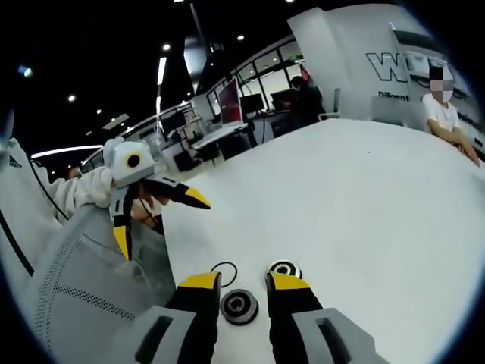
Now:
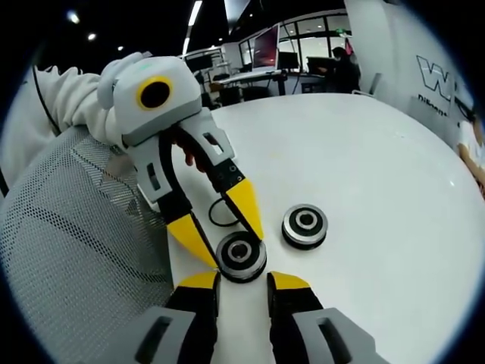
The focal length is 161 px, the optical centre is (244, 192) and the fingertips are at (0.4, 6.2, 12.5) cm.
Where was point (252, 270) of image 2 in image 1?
[247, 316]
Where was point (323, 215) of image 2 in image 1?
[296, 263]
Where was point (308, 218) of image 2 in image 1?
[284, 269]
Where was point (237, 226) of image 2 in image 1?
[232, 285]
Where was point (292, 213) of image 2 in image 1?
[271, 267]
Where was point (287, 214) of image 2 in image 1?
[268, 267]
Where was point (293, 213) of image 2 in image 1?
[272, 267]
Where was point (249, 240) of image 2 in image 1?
[242, 295]
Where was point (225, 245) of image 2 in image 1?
[225, 301]
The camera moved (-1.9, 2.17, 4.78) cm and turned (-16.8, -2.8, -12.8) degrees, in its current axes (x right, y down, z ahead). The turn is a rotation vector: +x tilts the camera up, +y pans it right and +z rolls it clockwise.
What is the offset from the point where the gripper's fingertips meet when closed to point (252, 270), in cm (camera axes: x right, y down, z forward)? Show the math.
In image 1: (247, 316)
Lens distortion: too large to triangulate
Estimated depth ≈ 11.3 cm
Right of the camera ≈ 0.6 cm
Down from the camera ≈ 6.0 cm
From the fingertips = (right, down, depth) − fingertips = (0.6, 6.0, 11.3) − (0.4, 6.2, 12.5) = (0.2, -0.2, -1.2) cm
Between the fingers? yes
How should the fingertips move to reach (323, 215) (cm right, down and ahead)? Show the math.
In image 1: (296, 263)
Lens distortion: too large to triangulate
Estimated depth ≈ 13.4 cm
Right of the camera ≈ 7.3 cm
Down from the camera ≈ 2.1 cm
From the fingertips = (right, down, depth) − fingertips = (7.3, 2.1, 13.4) − (0.4, 6.2, 12.5) = (6.9, -4.1, 0.9) cm
Between the fingers? no
